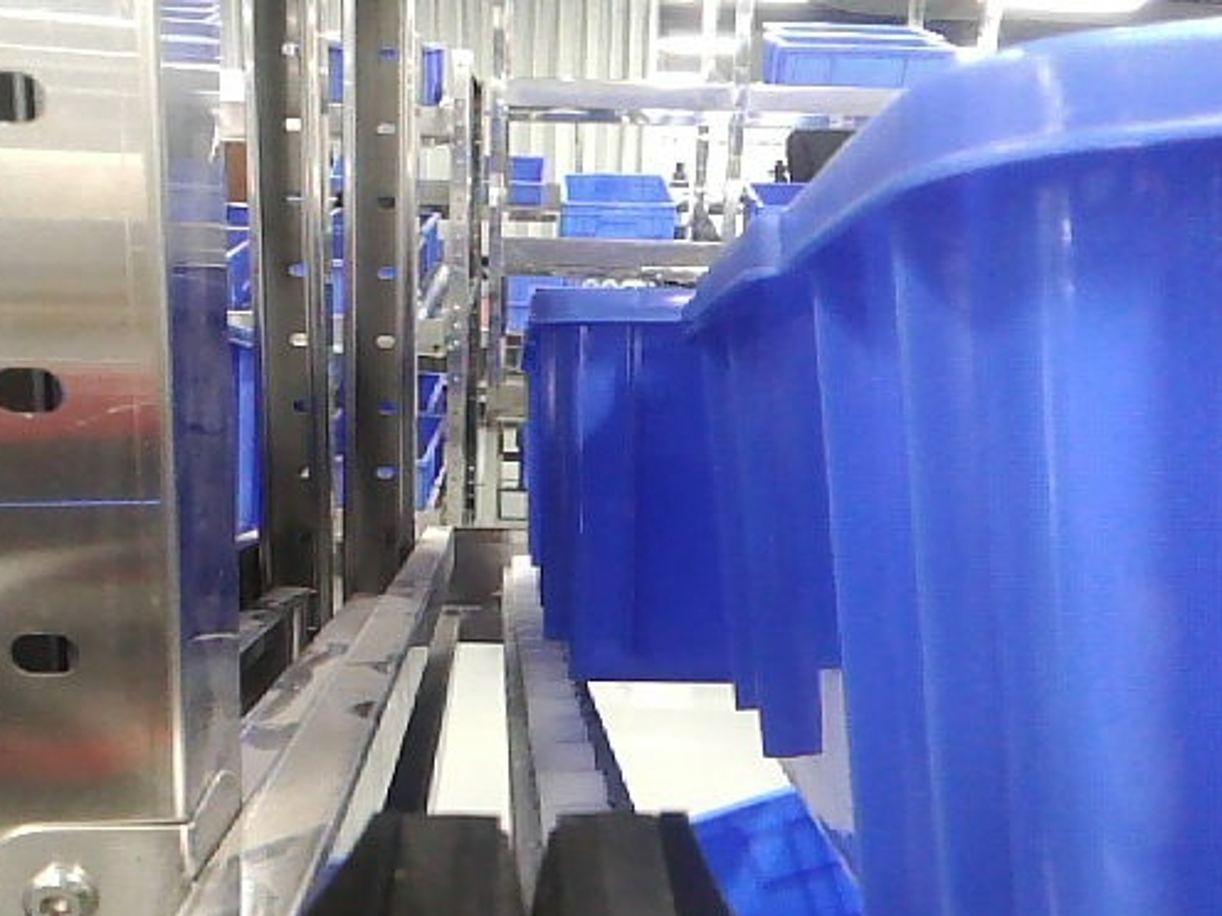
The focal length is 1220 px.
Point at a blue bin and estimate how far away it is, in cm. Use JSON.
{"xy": [625, 549], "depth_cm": 53.0}
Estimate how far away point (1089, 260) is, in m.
0.161
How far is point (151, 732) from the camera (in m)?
0.238
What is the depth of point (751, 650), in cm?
38.6
